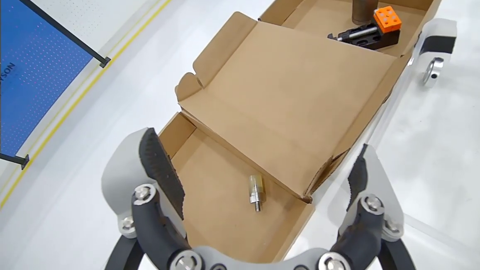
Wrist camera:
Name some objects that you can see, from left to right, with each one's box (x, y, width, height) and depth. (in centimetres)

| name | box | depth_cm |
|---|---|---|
| black metal part | [139, 128, 46, 91] | 10.0 |
| metal cylindrical fitting | [249, 175, 15, 37] | 33.3 |
| black metal part | [327, 23, 73, 27] | 39.7 |
| orange block | [374, 6, 28, 27] | 36.6 |
| black metal part | [419, 35, 37, 19] | 30.1 |
| metal ring | [422, 57, 22, 31] | 30.3 |

